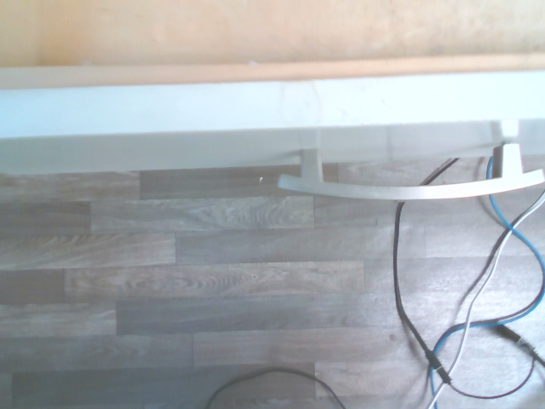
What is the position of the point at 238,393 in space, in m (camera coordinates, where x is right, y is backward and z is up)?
(-0.070, -1.016, -0.378)

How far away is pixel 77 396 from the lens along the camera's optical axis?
102.1 centimetres

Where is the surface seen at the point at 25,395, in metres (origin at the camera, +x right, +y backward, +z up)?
(-0.487, -1.024, -0.385)

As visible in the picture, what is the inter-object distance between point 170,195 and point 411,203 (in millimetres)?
479

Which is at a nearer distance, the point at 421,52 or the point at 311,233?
the point at 421,52

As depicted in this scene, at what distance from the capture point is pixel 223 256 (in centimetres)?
102.0

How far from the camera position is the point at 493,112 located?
0.698 ft

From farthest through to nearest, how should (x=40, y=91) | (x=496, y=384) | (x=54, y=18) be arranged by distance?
(x=496, y=384) → (x=54, y=18) → (x=40, y=91)

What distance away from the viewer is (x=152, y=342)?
1017 millimetres

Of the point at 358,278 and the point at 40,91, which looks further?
the point at 358,278

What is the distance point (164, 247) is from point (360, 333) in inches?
16.53

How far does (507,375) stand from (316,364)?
0.37m

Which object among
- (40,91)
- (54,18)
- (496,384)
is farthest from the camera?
(496,384)

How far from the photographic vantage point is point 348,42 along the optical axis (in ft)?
1.05

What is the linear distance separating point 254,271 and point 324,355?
0.21m

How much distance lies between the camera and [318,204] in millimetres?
1028

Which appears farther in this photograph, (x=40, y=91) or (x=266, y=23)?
(x=266, y=23)

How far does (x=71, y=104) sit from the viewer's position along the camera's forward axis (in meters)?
0.21

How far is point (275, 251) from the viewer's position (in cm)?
102.1

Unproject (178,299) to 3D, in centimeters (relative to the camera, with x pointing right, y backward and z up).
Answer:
(-18.7, -101.7, -19.5)

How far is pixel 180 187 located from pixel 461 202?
55.8cm

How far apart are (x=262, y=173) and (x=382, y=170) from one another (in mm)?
240

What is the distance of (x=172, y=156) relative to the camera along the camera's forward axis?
0.903ft
